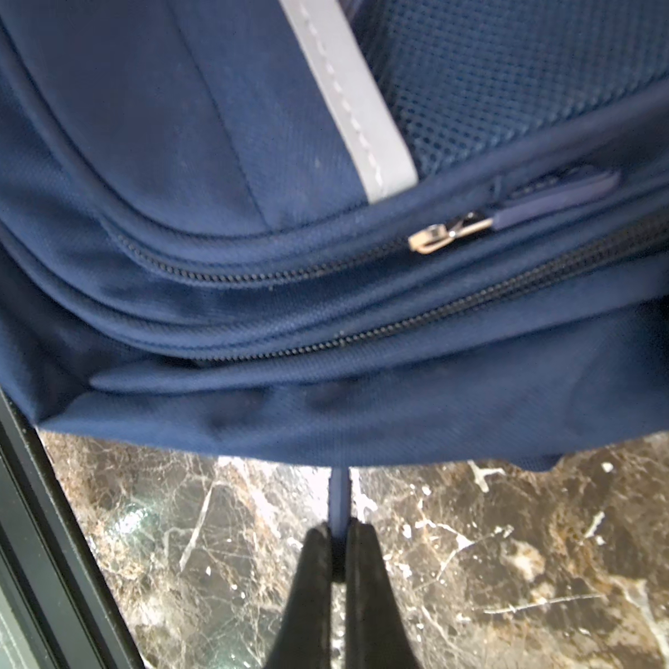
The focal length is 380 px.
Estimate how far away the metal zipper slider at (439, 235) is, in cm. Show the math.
True span ≈ 1.6 cm
Opposite edges: (410, 248), (482, 217)
Apparent span = √((482 − 410)² + (248 − 217)²) = 78 px
Depth = focal length × true span ÷ apparent span = 380 × 1.6 ÷ 78 = 7.8 cm
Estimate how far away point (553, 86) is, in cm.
6.9
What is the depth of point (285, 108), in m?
0.07
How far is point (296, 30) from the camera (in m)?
0.07
